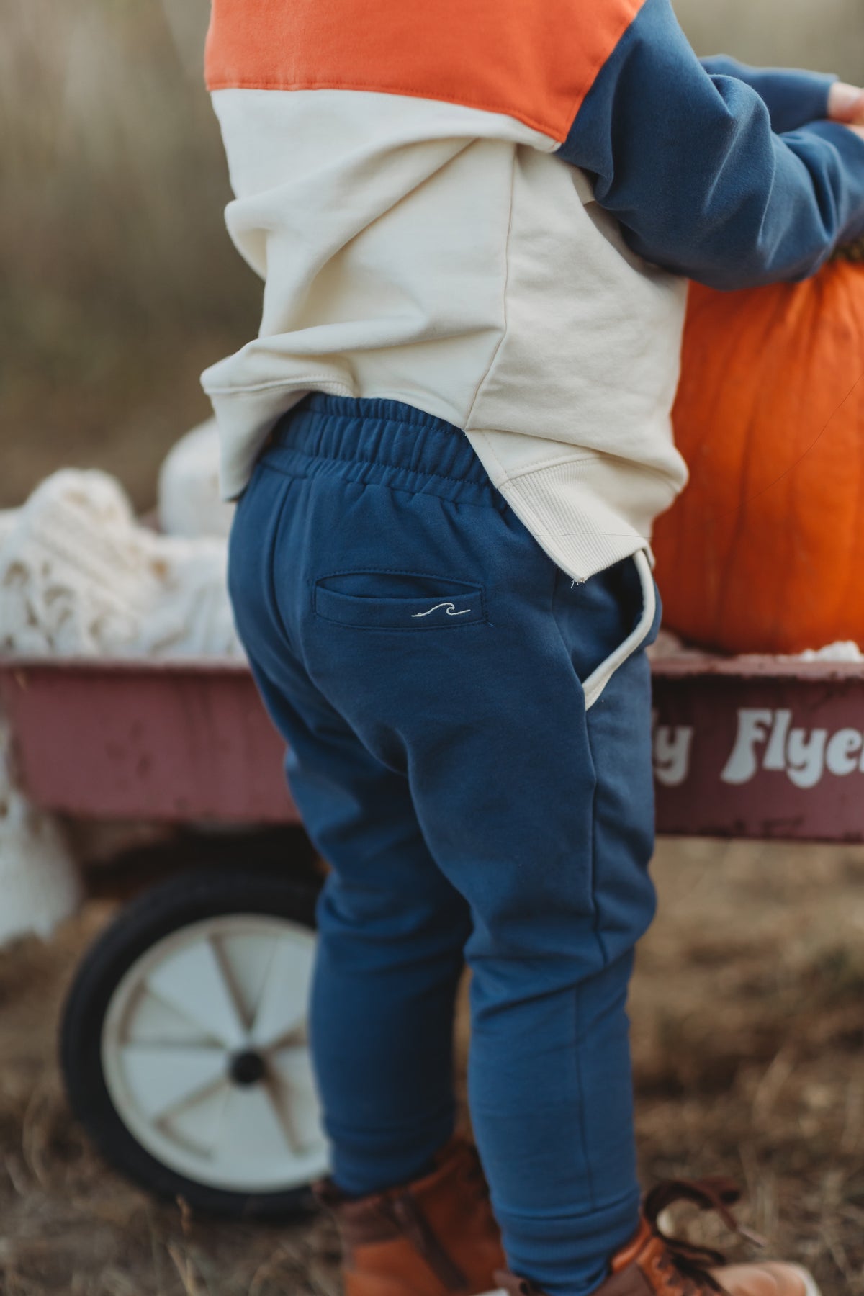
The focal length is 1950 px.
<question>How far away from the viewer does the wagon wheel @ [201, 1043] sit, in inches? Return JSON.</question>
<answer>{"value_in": 55.5}</answer>
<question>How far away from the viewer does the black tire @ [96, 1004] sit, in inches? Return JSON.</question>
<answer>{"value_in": 54.7}</answer>
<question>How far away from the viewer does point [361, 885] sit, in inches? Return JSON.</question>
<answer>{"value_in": 46.1}</answer>
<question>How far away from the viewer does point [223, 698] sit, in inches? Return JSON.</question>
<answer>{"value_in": 50.7}</answer>
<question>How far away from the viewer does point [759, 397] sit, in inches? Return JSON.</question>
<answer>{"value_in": 47.4}</answer>
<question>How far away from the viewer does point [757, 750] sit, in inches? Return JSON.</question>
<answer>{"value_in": 46.7}</answer>
